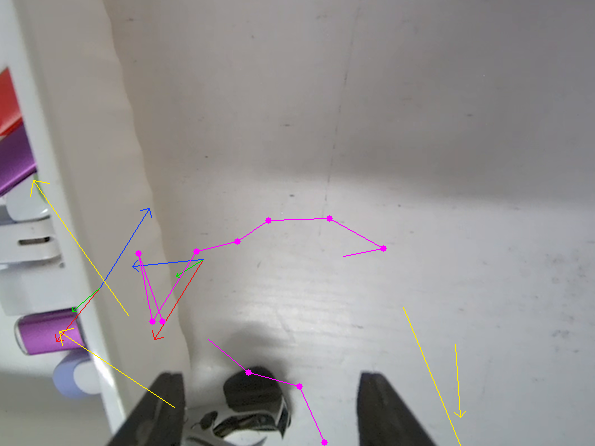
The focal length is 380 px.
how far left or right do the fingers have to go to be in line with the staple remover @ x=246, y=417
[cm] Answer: Left by 0.6 cm
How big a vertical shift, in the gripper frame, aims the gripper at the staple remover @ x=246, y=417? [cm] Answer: Down by 6.7 cm
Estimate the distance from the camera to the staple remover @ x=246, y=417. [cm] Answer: 15.9 cm
